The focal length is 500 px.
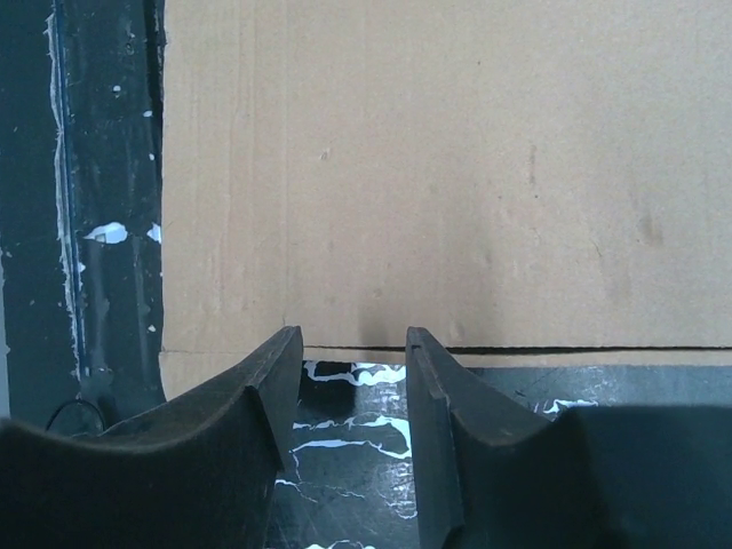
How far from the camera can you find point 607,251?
17.0 cm

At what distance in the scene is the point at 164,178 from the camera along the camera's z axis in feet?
0.72

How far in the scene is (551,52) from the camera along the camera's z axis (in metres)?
0.18

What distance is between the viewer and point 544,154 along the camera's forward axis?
0.18 metres

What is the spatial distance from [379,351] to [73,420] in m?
0.22

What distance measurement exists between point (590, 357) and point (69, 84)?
0.34m

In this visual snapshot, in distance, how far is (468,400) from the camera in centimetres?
8.6

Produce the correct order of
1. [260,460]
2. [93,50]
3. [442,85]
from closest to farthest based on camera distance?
[260,460]
[442,85]
[93,50]

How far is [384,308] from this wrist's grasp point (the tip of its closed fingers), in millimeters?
43

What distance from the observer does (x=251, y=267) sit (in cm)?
20.6

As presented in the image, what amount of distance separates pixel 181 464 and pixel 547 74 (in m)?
0.18

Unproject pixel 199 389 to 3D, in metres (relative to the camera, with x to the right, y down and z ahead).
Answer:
(-0.032, 0.022, 0.096)

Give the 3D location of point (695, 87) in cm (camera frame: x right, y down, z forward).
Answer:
(11.3, -6.4, 16.6)

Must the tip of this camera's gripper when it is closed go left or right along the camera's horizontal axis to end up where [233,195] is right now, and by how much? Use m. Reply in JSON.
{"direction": "left", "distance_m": 0.051}

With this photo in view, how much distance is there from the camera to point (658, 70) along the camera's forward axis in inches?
6.69

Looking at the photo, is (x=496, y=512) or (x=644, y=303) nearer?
(x=496, y=512)

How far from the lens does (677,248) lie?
16.4cm

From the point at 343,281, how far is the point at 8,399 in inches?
10.17

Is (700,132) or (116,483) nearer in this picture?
(116,483)

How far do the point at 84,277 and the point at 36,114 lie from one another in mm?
114

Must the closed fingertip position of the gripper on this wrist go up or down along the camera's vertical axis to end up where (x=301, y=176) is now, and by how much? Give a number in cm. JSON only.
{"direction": "up", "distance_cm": 5.9}

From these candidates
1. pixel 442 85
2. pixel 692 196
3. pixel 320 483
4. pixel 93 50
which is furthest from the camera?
pixel 93 50

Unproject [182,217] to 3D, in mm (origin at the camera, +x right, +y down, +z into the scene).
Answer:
(-79, -24, 216)

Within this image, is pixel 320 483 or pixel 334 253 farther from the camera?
pixel 320 483

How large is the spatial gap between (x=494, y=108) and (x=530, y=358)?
93mm

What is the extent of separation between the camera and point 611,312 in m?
0.17

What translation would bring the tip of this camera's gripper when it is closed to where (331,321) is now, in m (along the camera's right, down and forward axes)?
(-0.009, 0.000, 0.046)
